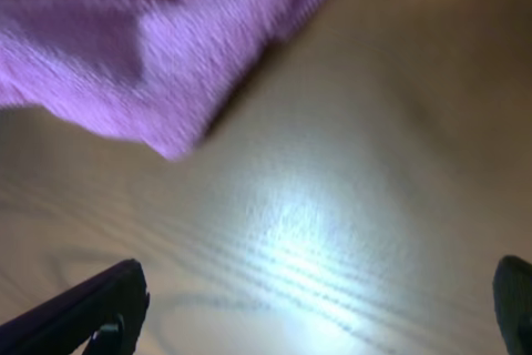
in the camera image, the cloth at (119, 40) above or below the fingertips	above
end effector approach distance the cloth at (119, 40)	137 millimeters
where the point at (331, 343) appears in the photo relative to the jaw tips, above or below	below
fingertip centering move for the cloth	111 millimeters left and 46 millimeters up
